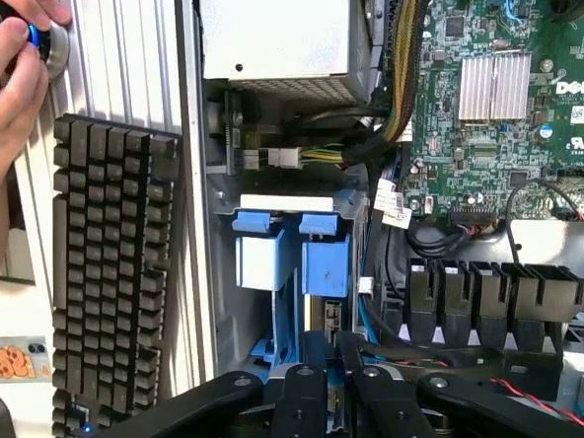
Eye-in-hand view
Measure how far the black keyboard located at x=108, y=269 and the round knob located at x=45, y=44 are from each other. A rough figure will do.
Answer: 209 millimetres.
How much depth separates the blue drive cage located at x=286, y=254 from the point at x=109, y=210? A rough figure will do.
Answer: 152 millimetres.
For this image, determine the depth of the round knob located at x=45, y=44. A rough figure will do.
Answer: 350 millimetres.
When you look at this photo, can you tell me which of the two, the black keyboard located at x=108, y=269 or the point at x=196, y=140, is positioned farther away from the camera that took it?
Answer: The black keyboard located at x=108, y=269.
